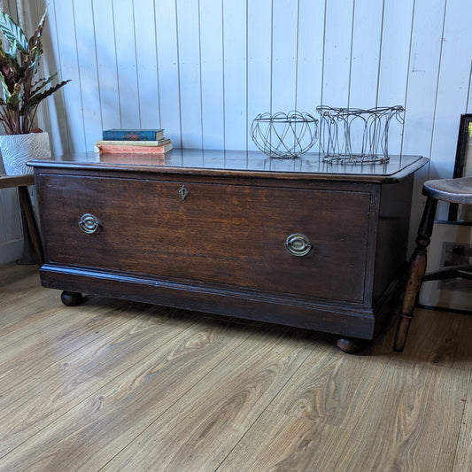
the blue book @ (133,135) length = 0.7 ft.
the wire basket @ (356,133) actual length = 0.9 ft.
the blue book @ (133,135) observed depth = 8.3 ft.
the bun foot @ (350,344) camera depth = 6.8 ft.
